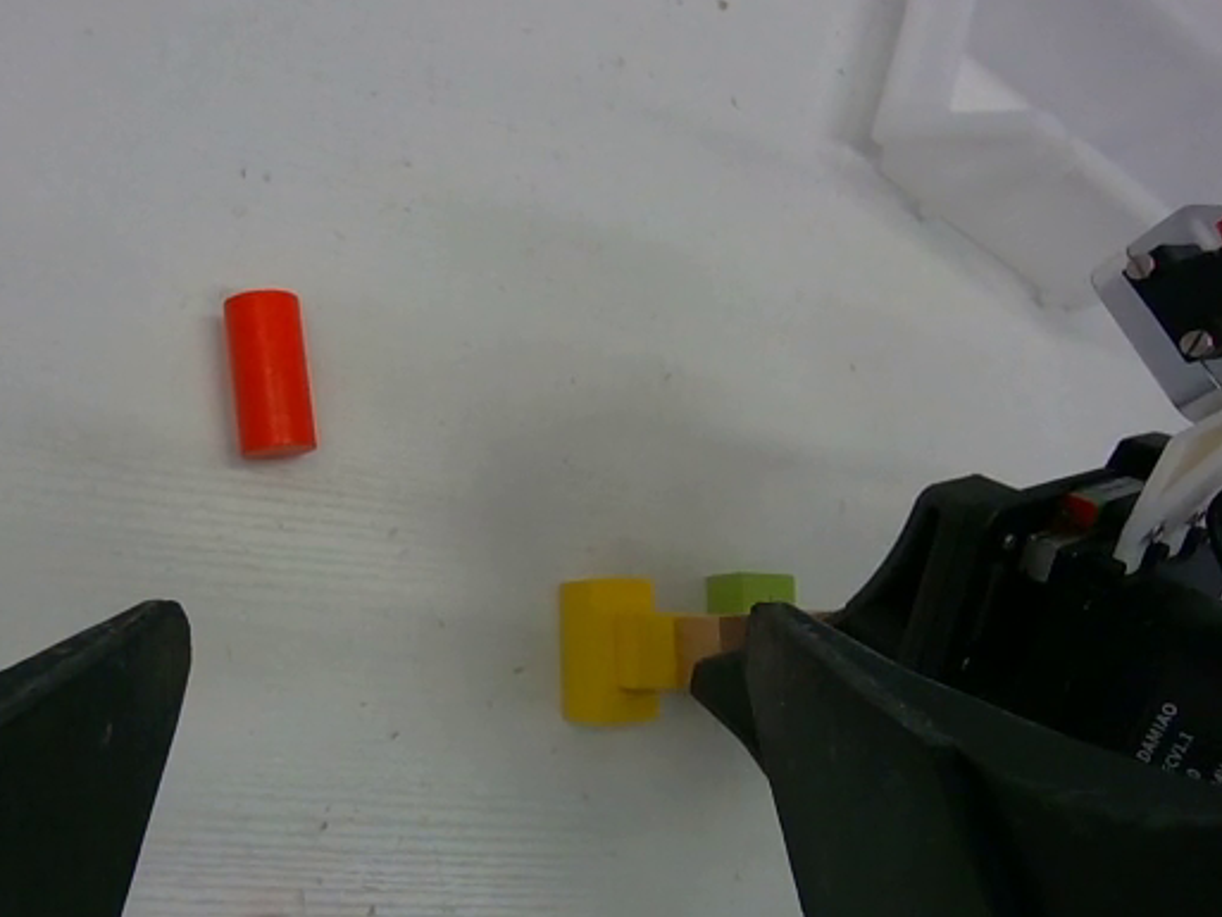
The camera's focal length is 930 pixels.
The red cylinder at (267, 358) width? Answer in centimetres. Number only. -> 2.3
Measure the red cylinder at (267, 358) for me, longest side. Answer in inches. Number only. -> 2.0
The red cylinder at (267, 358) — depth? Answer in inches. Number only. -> 11.3
